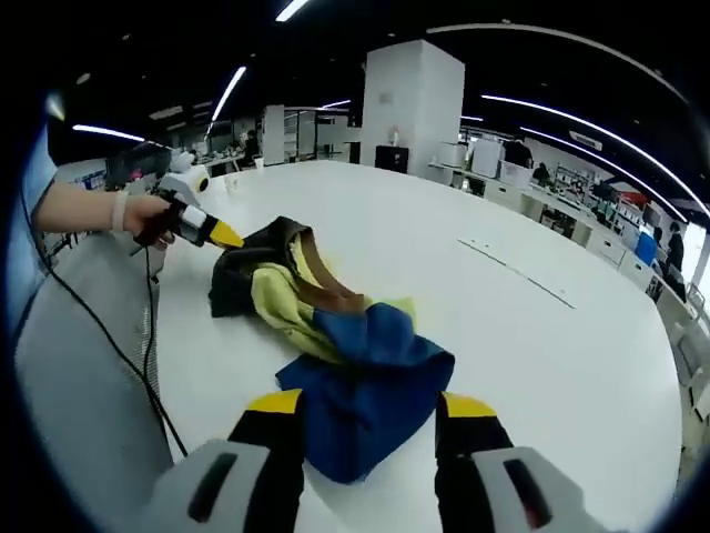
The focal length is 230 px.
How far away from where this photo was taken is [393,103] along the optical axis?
7.346 feet

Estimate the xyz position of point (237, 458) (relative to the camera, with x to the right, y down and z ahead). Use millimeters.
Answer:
(-40, 53, 49)

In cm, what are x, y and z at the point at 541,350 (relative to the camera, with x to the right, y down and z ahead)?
(22.3, 8.2, 23.0)

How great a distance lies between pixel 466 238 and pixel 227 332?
49.7cm

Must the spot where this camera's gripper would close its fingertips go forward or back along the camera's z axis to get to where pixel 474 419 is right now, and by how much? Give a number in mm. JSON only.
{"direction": "back", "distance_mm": 51}

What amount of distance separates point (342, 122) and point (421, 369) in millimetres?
7037

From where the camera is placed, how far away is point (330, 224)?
492mm

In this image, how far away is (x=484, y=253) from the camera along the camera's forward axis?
43.8 centimetres

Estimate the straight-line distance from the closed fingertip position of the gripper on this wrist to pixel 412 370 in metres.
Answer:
0.041

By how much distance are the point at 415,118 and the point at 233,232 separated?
8.976 ft

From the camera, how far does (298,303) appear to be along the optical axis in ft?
0.690

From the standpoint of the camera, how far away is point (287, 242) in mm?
256

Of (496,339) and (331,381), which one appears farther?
(496,339)

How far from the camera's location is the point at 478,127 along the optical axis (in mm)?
4789

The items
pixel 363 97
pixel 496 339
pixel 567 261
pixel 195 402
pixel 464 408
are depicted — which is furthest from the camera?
pixel 363 97

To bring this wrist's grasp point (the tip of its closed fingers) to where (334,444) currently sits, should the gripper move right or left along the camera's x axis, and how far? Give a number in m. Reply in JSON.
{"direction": "left", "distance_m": 0.034}

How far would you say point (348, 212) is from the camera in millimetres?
568

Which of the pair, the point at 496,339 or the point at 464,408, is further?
the point at 496,339

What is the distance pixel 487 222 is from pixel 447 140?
2.743 m

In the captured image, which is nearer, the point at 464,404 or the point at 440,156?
the point at 464,404

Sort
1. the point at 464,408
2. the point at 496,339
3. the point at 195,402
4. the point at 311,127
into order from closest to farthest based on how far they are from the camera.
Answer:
the point at 464,408 < the point at 195,402 < the point at 496,339 < the point at 311,127

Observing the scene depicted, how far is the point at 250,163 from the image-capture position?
13.724ft

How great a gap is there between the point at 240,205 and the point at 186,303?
0.469 metres

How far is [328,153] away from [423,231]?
655.8 centimetres

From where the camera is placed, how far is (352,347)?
0.176 metres

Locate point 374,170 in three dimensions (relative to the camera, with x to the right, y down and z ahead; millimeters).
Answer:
(42, -694, 1283)

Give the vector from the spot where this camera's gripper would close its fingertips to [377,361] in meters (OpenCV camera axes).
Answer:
(-0.004, -0.001, 0.037)
